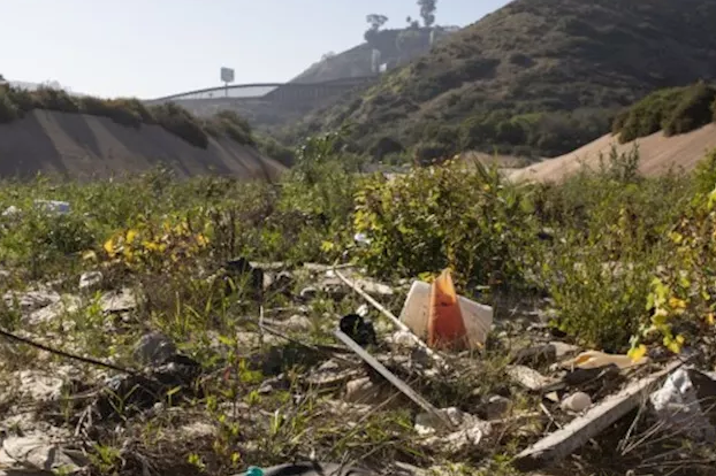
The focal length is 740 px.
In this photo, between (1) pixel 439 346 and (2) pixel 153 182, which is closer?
(1) pixel 439 346

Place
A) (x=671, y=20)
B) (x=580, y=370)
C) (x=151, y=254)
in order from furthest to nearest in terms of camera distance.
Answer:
1. (x=671, y=20)
2. (x=151, y=254)
3. (x=580, y=370)

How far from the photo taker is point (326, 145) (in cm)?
883

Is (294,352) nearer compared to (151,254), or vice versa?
(294,352)

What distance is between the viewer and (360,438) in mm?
2934

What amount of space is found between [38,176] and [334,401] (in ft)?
26.8

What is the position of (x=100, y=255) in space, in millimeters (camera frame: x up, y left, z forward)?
(-144, 2100, 5879)

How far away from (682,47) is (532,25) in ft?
34.6

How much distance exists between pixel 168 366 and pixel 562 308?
238cm

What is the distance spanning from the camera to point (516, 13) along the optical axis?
60.8 metres

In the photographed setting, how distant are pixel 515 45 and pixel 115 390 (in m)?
54.3

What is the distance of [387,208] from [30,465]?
145 inches

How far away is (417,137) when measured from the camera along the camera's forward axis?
131 ft

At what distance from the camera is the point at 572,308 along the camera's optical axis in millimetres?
4365

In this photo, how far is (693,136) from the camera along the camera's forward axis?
60.7ft

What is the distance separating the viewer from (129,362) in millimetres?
3590

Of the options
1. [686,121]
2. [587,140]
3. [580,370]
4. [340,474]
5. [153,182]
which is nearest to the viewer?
[340,474]

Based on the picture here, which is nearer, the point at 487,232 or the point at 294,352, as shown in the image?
the point at 294,352

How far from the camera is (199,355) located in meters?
3.59

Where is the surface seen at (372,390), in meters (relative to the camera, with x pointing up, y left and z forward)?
(-0.70, -0.06, 3.47)

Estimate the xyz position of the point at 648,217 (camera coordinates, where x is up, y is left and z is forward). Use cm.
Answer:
(20, -269, 718)

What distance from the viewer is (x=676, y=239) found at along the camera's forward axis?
157 inches

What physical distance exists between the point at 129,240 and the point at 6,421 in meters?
2.15
